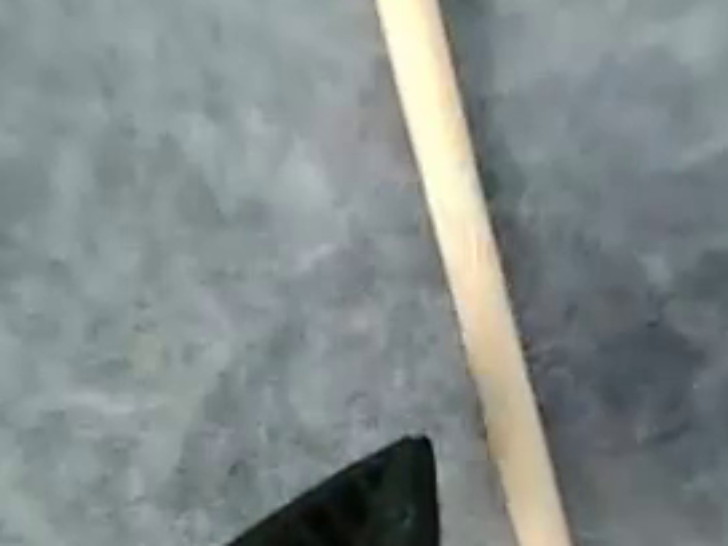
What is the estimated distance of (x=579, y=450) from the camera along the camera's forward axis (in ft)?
0.47

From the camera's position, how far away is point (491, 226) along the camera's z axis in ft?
0.44

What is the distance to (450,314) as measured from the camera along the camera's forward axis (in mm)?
140

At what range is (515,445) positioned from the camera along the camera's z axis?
0.14 m

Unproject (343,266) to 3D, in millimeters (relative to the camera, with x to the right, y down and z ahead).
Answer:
(-2, -1, 139)

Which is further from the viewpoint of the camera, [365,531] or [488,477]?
[488,477]

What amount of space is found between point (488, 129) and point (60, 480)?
0.07m

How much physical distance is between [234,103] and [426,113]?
22 millimetres

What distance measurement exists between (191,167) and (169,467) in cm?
3.7

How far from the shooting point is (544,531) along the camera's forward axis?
14.1cm

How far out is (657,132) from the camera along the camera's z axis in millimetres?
132

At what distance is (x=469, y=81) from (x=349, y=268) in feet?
0.08

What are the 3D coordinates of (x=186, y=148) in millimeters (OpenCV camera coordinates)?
(-19, -14, 136)

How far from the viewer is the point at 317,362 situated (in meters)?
0.14

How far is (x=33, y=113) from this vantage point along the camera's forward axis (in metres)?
0.14

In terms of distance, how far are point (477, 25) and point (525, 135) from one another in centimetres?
1.3

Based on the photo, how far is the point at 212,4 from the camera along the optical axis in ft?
0.43

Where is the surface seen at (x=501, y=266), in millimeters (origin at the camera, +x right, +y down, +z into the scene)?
(16, -1, 137)

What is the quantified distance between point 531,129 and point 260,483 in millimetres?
54
